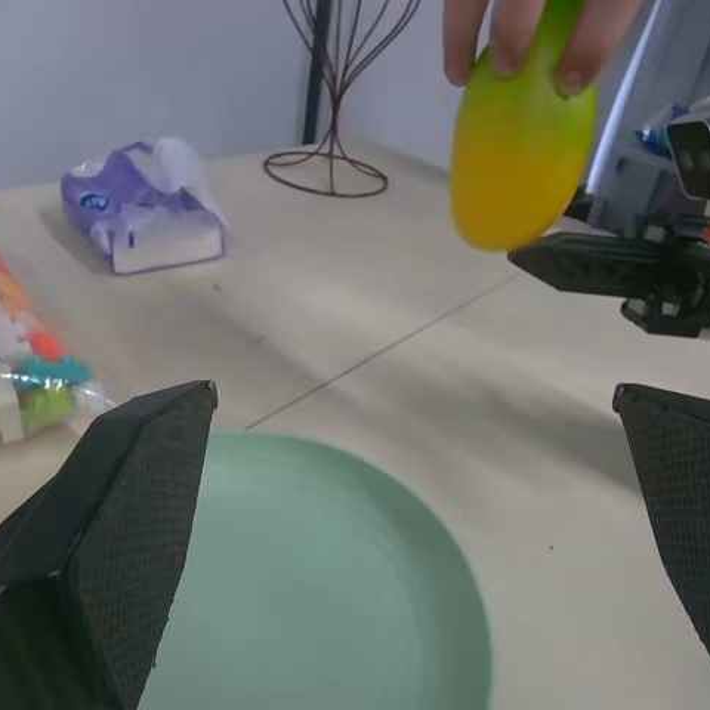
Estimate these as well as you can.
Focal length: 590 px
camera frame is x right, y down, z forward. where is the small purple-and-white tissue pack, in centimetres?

[-16.9, -11.4, 43.9]

